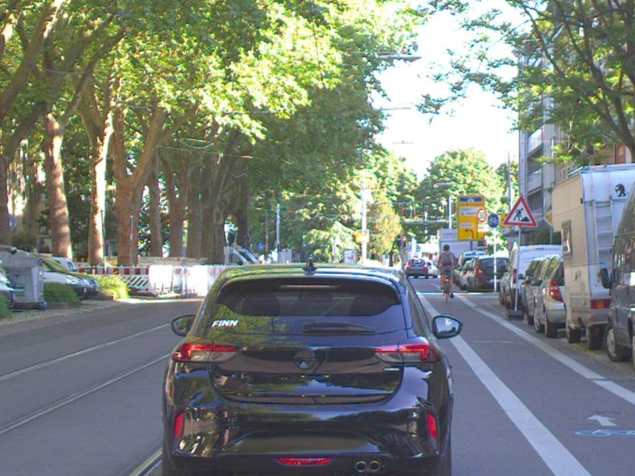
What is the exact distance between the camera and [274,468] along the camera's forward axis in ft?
42.4

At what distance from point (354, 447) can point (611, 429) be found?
8044mm

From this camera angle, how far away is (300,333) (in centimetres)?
1549

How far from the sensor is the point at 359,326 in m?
13.2

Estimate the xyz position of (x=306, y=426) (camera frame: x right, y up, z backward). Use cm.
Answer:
(-6, -102, -1286)

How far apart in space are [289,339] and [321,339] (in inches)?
7.1

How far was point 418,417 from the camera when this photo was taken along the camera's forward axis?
12.9 meters

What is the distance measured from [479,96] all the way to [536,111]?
8.80 ft

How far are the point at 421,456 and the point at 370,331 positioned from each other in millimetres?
744

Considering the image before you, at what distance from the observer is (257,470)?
13.0 m

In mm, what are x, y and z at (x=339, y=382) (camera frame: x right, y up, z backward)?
(122, -790, -12989)

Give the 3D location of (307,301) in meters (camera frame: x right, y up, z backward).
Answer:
(-0.06, -0.36, -13.25)

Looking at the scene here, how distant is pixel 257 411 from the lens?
13.0 m

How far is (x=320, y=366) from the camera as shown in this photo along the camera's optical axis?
12.8 metres

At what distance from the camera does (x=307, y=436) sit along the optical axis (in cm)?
1294

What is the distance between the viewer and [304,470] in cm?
1284
